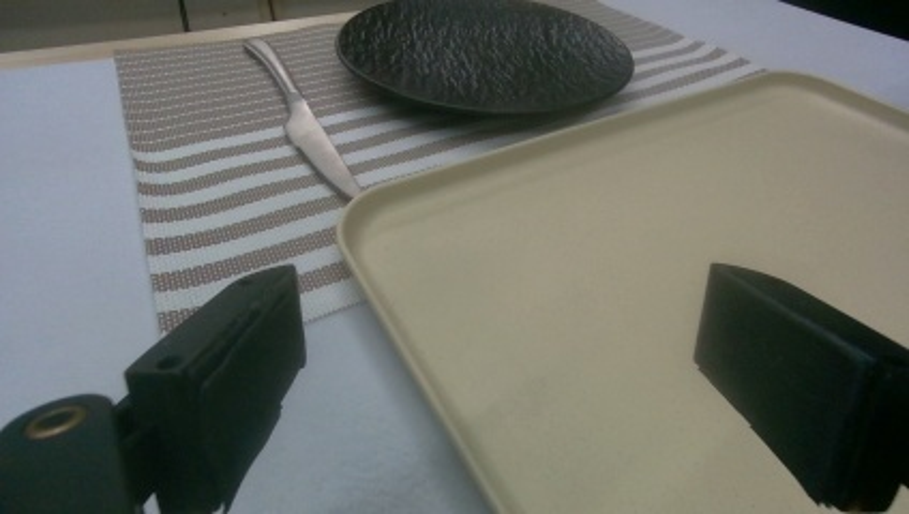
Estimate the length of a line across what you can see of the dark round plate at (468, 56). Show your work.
Actual size ≈ 20.2 cm
Edge pixels: (339, 56), (631, 56)
Apparent size = 631 − 339 = 292 px
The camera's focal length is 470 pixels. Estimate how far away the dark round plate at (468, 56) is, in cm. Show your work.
Depth = focal length × actual size ÷ apparent size = 470 × 20.2 ÷ 292 = 32.5 cm
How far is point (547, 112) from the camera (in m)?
0.272
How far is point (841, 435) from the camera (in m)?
0.065
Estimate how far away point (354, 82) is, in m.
0.325
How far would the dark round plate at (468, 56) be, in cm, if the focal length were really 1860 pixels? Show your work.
Depth = focal length × actual size ÷ apparent size = 1860 × 20.2 ÷ 292 = 128.7 cm
